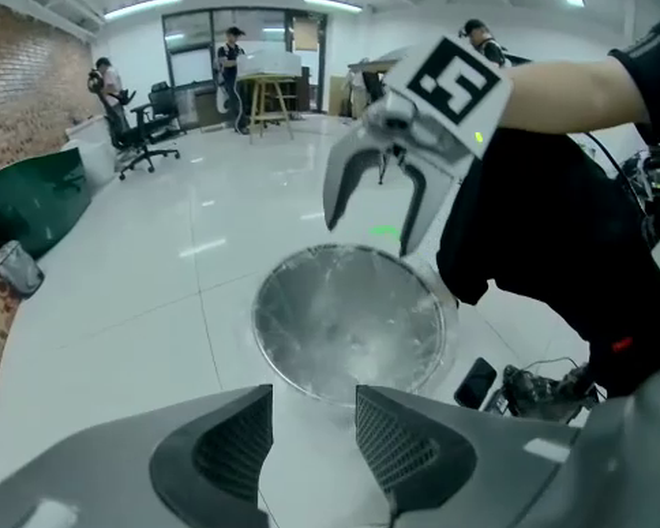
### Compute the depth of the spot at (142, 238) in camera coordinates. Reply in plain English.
Roughly 30.7 inches.

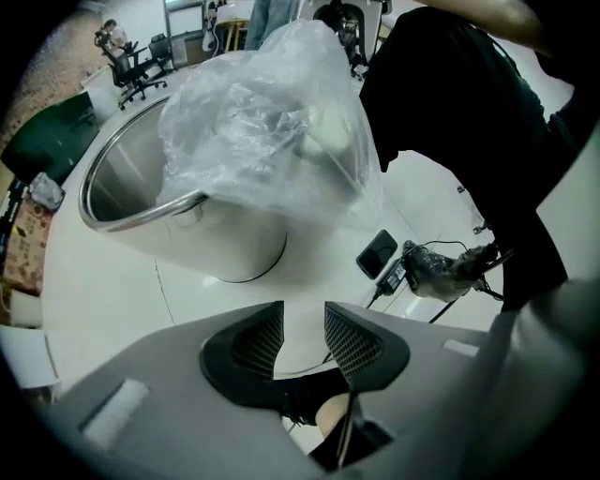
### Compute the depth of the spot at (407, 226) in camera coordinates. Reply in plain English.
Roughly 18.9 inches.

